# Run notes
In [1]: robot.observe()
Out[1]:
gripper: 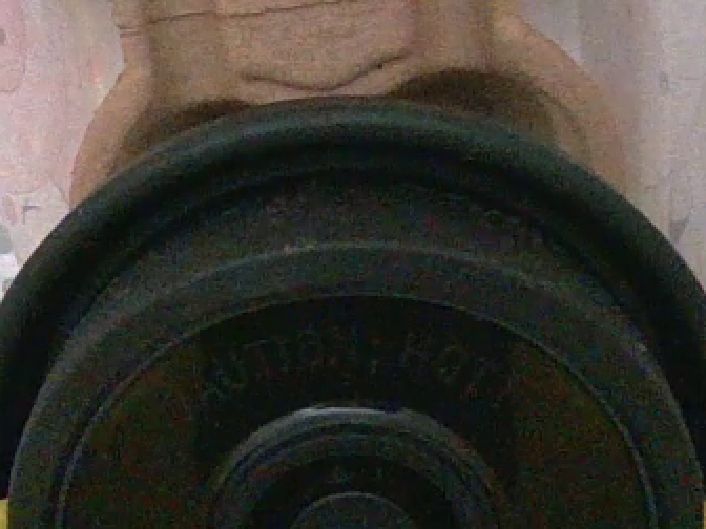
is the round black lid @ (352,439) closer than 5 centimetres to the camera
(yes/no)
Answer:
no
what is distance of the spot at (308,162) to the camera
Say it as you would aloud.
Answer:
eight centimetres
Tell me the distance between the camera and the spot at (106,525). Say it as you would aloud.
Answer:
eight centimetres
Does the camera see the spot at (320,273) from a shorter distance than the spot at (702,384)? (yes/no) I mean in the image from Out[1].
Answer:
yes
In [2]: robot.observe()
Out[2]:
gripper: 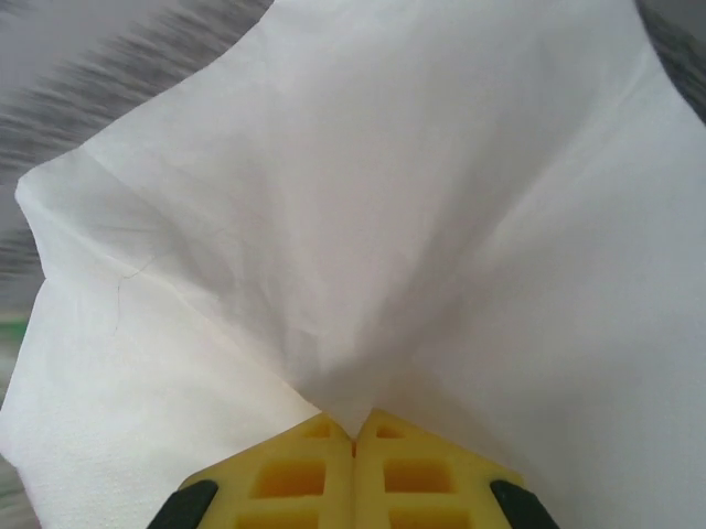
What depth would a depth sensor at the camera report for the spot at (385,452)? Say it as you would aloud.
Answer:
seven centimetres
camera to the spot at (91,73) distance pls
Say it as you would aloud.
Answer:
forty-six centimetres
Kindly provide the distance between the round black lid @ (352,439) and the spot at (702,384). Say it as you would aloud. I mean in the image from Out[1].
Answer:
four centimetres
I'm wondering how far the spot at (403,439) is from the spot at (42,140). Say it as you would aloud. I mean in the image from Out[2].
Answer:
sixty centimetres
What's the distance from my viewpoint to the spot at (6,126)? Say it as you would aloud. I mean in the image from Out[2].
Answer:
forty-eight centimetres
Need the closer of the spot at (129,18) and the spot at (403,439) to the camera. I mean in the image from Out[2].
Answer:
the spot at (403,439)
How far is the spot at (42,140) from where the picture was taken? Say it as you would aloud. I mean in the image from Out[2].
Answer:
fifty-one centimetres
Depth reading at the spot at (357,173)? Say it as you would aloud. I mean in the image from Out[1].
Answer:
nine centimetres
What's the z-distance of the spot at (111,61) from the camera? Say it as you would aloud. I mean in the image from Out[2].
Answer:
forty-six centimetres
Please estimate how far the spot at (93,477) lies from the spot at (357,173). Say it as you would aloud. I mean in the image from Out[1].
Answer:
four centimetres
